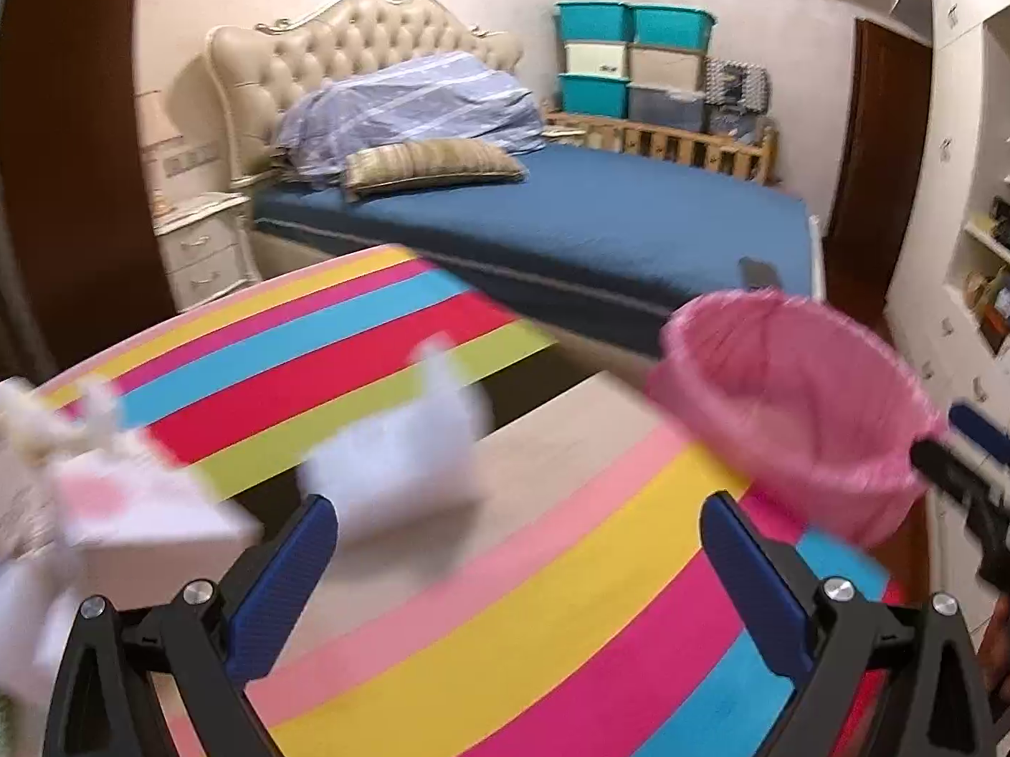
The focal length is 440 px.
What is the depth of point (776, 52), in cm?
241.8
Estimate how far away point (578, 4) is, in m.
2.444
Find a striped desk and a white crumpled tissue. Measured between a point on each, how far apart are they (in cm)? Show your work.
Striped desk: pixel (520, 656), depth ≈ 15.0 cm
White crumpled tissue: pixel (406, 455), depth ≈ 19.1 cm
Difference in the image plane ≈ 9.1 cm
Depth difference = 19.1 − 15.0 = 4.1 cm
Straight-line distance = √(difference in the image plane² + depth difference²) = √(9.1² + 4.1²) = 10.0 cm
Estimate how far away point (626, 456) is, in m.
0.241
